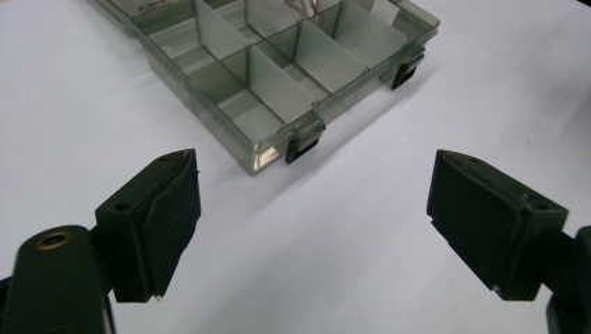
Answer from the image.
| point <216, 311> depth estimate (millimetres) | 155 |
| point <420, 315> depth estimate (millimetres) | 168 |
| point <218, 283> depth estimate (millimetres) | 162 |
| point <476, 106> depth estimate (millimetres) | 260 |
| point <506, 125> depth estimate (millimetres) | 253 |
